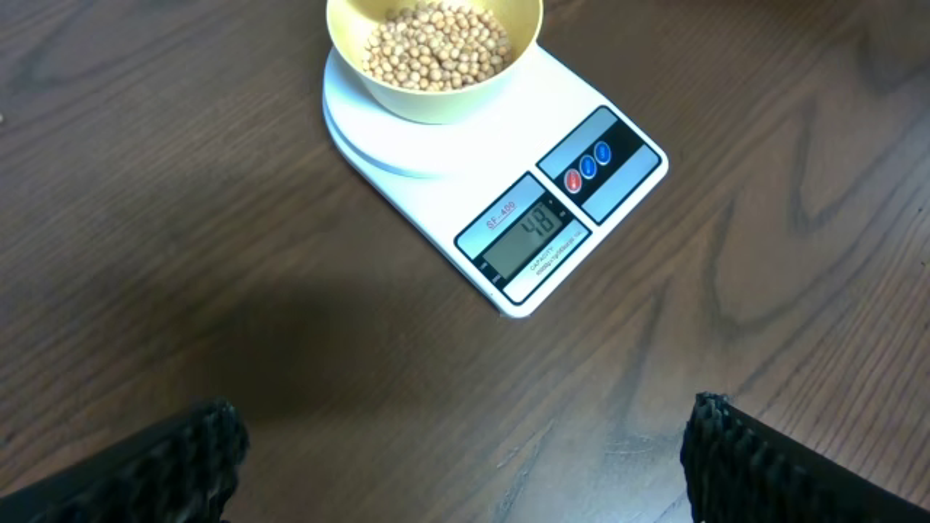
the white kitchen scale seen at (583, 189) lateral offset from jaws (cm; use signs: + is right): +7.2
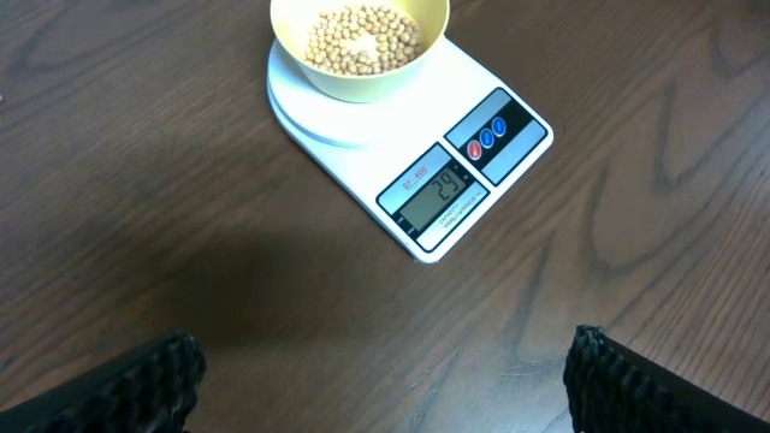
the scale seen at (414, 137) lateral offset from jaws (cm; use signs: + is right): +2.0
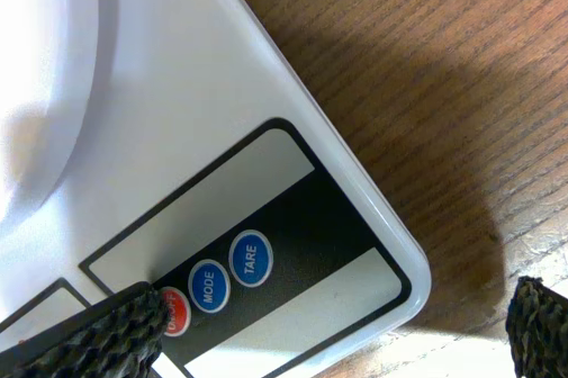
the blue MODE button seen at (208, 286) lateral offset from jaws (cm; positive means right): -3.2
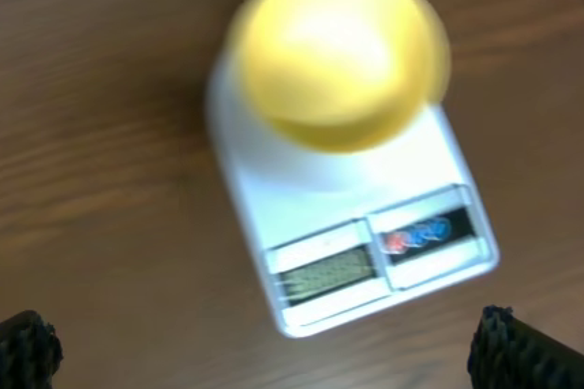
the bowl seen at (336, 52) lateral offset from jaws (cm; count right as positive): +4.5
